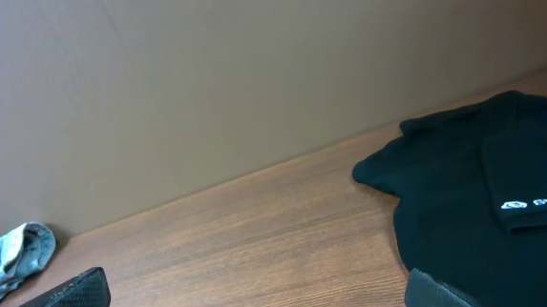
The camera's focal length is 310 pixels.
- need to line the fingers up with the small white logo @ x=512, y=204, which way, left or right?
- right
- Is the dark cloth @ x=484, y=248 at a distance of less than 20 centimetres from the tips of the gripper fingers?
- no
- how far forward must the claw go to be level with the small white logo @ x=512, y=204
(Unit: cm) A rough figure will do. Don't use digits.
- nineteen centimetres
